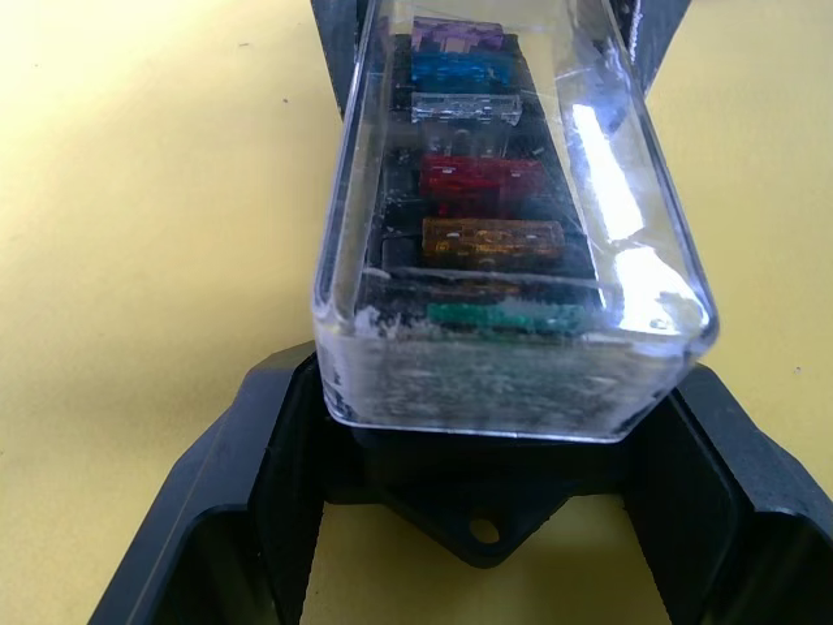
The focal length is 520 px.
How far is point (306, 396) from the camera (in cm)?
7.3
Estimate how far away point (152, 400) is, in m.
0.105
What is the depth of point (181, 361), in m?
0.110
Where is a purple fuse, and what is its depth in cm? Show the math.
Location: (423, 39)
Edge pixels: (411, 34), (501, 37)
Size in the image = sqrt((501 - 411)**2 + (37 - 34)**2) = 90 px
Physical size ~ 1.6 cm
Depth = focal length * physical size / size in the image = 520 * 1.6 / 90 = 9.2 cm
